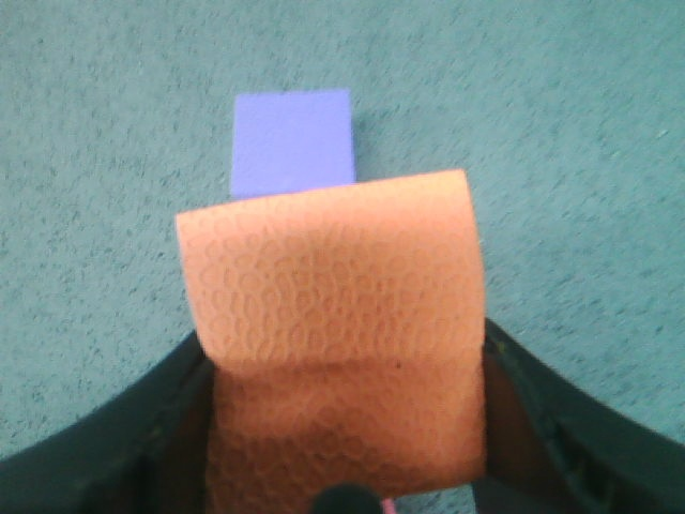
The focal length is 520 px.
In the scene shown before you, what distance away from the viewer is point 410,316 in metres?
0.098

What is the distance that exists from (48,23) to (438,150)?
0.295 metres

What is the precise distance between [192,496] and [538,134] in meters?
0.297

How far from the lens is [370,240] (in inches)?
3.87

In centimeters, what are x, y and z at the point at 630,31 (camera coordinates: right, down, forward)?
(19.2, -13.5, 35.4)

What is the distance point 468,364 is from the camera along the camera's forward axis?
0.325ft

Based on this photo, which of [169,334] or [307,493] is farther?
[169,334]

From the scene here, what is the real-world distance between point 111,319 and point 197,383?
0.228 m

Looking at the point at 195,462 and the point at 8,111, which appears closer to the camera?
the point at 195,462

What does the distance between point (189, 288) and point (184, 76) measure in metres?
0.296

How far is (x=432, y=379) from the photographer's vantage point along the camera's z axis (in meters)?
0.098

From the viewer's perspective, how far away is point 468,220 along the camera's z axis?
0.101 metres

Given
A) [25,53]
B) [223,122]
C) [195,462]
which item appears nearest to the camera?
[195,462]

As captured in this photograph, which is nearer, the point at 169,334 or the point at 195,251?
the point at 195,251

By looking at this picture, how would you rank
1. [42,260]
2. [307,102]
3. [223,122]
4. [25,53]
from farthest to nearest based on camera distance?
1. [25,53]
2. [223,122]
3. [42,260]
4. [307,102]

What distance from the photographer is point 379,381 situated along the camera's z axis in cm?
9.7

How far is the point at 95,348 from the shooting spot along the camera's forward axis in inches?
11.18

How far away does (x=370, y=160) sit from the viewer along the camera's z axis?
0.321 metres

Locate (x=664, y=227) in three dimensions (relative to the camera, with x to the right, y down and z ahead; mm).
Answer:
(180, -3, 297)

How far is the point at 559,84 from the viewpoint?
13.35 inches

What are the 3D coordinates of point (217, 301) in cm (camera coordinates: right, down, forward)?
(-2.3, 1.2, 9.5)

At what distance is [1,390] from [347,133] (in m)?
0.225
